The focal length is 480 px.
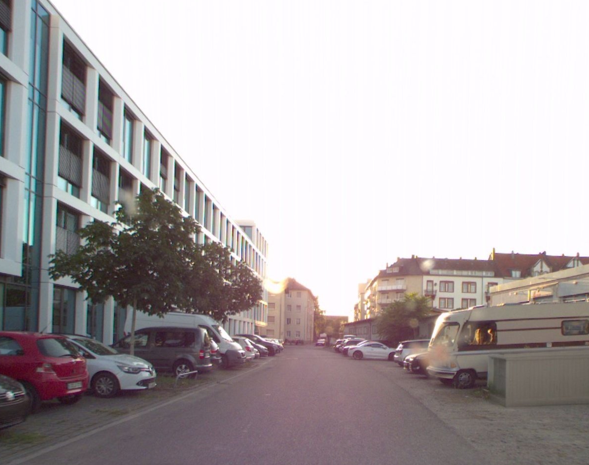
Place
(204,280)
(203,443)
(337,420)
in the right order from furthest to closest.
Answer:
(204,280) > (337,420) > (203,443)

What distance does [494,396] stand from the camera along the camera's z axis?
38.7 ft

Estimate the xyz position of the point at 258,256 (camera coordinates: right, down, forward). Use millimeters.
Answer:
(-5203, 3793, 71456)

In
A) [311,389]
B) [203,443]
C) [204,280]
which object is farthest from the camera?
[204,280]

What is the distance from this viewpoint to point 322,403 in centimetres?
1059

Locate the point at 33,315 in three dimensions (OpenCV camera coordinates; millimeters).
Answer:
(-12321, 3960, 22966)

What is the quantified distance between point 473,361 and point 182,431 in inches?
388

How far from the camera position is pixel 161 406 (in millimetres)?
10265

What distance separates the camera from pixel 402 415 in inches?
350

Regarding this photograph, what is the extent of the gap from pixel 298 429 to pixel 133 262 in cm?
774

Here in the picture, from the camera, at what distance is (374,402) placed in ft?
35.2

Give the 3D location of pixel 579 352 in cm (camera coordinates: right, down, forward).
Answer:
(892, 365, 1406)

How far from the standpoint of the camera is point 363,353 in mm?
33945

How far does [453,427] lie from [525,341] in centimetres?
734

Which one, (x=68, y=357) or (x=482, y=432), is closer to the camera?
(x=482, y=432)

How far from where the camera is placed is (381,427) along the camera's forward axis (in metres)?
7.61

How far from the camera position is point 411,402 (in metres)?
10.7

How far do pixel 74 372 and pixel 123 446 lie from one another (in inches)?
141

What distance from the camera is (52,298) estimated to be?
19.8 m

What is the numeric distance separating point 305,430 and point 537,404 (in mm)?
6566

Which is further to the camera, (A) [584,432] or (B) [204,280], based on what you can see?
(B) [204,280]

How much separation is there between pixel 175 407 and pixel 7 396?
4075mm
